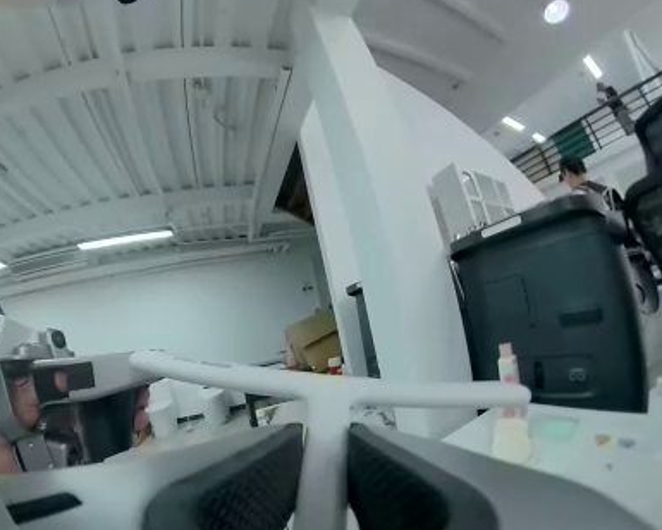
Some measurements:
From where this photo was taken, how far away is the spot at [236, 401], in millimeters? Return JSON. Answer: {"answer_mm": 3472}
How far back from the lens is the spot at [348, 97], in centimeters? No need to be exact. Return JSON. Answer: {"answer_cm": 91}
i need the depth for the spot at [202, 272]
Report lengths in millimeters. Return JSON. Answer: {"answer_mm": 4054}
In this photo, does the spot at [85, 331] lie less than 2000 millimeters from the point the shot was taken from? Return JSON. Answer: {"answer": false}
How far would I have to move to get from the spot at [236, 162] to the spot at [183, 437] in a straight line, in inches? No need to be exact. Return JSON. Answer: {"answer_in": 141}
